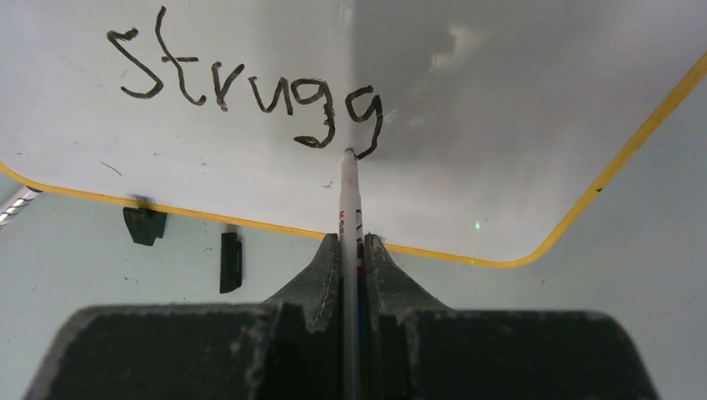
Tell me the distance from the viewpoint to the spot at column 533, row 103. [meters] Approximately 0.150 m
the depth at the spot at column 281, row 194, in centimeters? Approximately 21.1 cm
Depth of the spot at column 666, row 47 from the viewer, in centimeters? Approximately 12.8 cm
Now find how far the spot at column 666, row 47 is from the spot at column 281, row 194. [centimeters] Approximately 18.4 cm
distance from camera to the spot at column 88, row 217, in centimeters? Approximately 25.4 cm
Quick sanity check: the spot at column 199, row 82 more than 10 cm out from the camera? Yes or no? Yes
